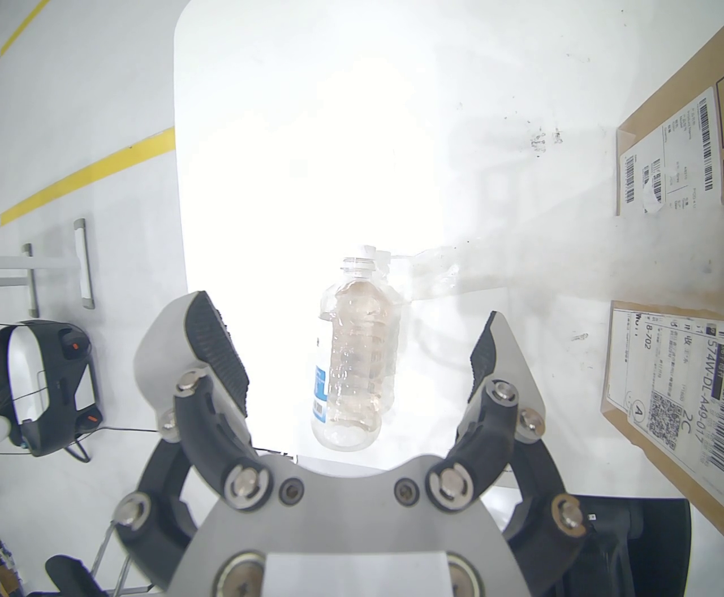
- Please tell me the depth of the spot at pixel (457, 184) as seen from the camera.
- 0.241 meters
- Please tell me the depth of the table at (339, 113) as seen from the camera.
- 0.267 meters
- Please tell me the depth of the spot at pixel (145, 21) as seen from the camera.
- 1.121 meters
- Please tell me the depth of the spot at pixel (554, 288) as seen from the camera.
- 0.224 meters
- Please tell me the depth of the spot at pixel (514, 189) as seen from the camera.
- 0.227 meters
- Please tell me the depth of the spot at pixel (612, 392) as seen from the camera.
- 0.201 meters
